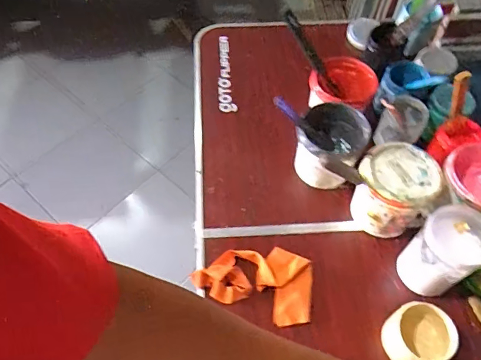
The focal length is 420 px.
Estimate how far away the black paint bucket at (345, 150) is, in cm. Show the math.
Opposite edges: (332, 102), (332, 189)
Real size ~ 16.9 cm
Size in the image = 189 - 102 = 87 px
Depth = focal length * real size / size in the image = 420 * 16.9 / 87 = 81.6 cm
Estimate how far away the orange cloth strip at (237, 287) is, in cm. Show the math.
Opposite edges: (192, 272), (309, 321)
Real size ~ 22.0 cm
Size in the image = sqrt((309 - 192)**2 + (321 - 272)**2) = 127 px
Depth = focal length * real size / size in the image = 420 * 22.0 / 127 = 72.8 cm
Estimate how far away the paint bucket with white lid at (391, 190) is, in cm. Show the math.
Opposite edges: (395, 141), (395, 237)
Real size ~ 17.2 cm
Size in the image = 237 - 141 = 96 px
Depth = focal length * real size / size in the image = 420 * 17.2 / 96 = 75.2 cm
